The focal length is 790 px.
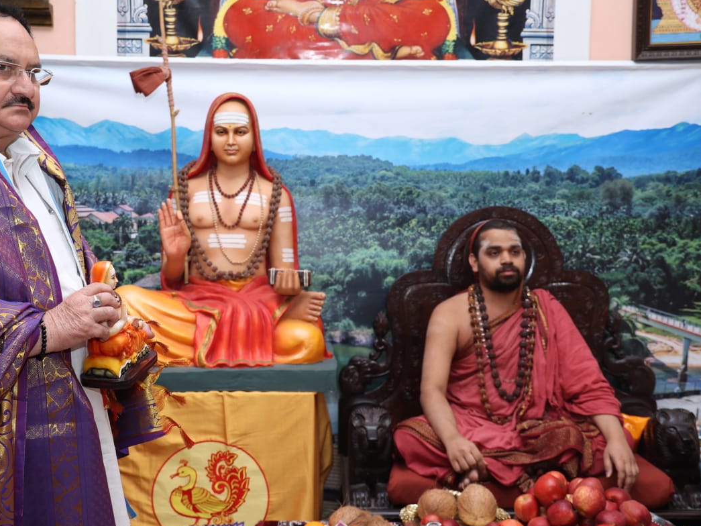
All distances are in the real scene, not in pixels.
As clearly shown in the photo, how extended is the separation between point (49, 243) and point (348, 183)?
108 inches

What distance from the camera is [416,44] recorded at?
459 centimetres

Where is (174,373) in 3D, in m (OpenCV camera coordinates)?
(-0.80, 0.50, 3.56)

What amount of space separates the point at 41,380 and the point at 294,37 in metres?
3.13

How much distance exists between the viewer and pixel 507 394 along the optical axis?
3.80m

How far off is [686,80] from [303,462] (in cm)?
301

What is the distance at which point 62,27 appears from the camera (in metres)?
4.46

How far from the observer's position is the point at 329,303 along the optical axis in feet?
15.2

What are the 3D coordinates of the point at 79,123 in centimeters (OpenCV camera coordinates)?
(-155, -80, 448)

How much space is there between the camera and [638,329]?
4.68 metres

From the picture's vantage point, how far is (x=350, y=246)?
4.66 metres

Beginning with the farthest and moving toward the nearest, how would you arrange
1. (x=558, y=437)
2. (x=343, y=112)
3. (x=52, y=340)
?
(x=343, y=112), (x=558, y=437), (x=52, y=340)

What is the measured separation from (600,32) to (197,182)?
246 centimetres

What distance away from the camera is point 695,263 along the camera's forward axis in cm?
465

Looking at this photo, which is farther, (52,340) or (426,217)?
(426,217)

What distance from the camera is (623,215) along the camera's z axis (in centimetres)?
467

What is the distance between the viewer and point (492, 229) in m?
3.96

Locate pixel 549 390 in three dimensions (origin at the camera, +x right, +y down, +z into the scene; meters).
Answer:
(0.96, 0.61, 3.84)

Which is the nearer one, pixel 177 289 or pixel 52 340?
pixel 52 340

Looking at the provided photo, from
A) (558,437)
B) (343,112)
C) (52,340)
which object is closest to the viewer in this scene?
(52,340)

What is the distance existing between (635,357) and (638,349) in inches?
19.9

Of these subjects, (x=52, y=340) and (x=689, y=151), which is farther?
(x=689, y=151)

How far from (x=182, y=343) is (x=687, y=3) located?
3294 mm
